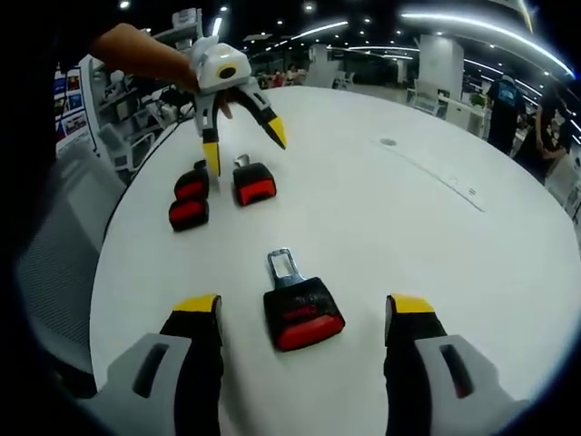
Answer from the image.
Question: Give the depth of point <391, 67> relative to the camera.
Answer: Looks like 365.5 centimeters.

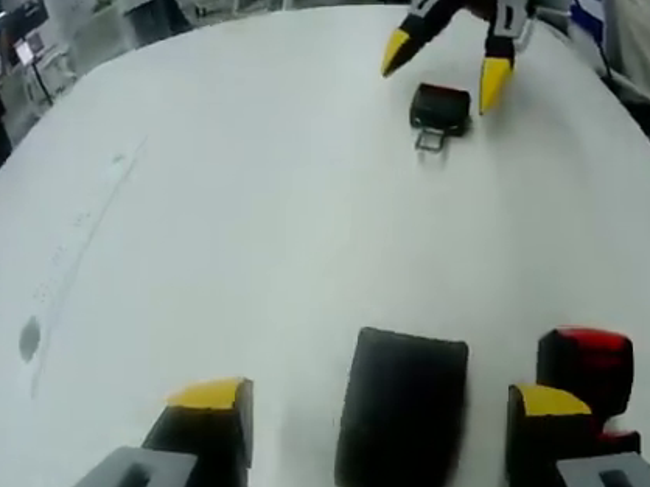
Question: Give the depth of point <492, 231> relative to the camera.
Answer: Looks like 20.1 centimeters.

